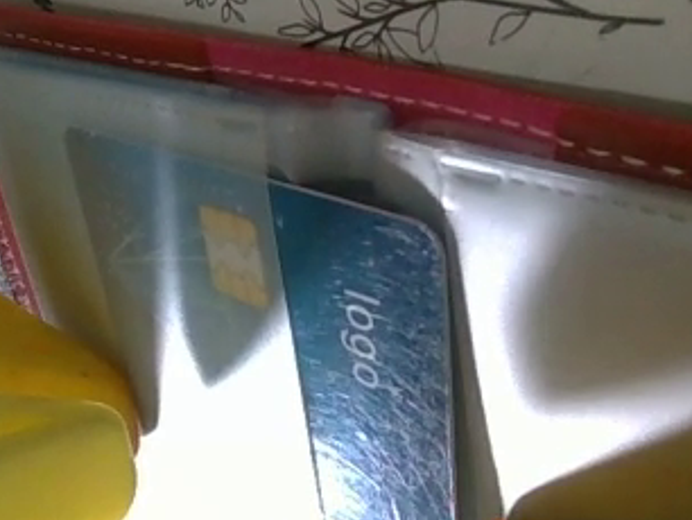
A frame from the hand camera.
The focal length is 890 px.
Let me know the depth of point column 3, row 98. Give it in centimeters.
11.7 cm.

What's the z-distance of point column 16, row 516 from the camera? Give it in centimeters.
10.4 cm from the camera.

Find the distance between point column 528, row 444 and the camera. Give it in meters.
That's 0.085 m.

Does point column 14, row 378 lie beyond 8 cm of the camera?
yep

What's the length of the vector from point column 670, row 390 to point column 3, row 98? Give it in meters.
I get 0.091 m.

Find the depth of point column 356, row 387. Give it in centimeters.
Point column 356, row 387 sits about 9.6 cm away.

